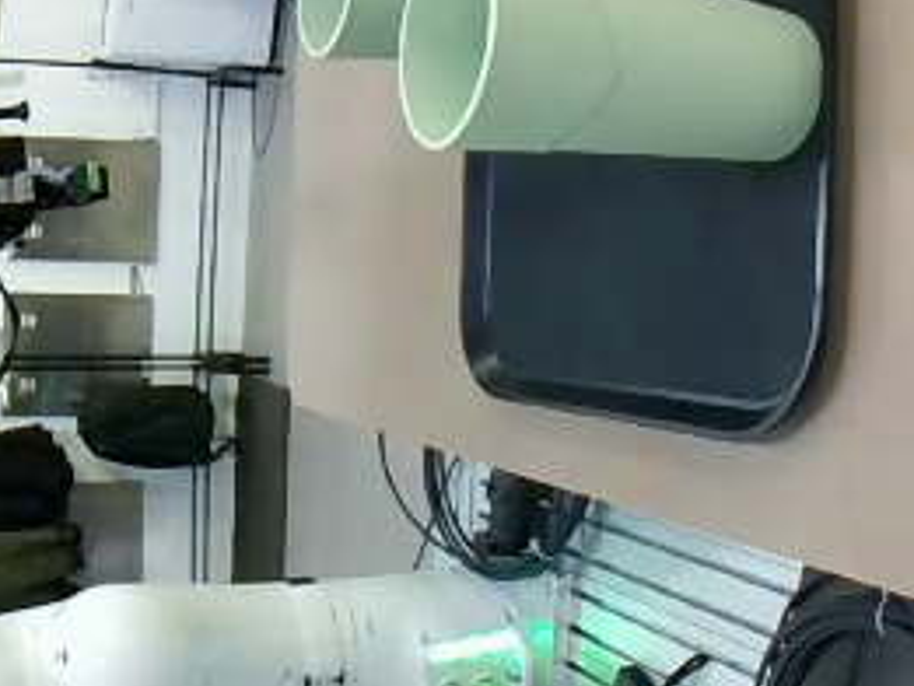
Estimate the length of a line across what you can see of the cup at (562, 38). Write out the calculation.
Real span ≈ 17.1 cm
Opposite edges: (400, 33), (817, 48)
Span in pixels = √((817 - 400)² + (48 - 33)²) = 417 px
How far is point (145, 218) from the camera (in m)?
4.161
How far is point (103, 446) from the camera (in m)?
3.970
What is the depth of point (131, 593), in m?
0.901
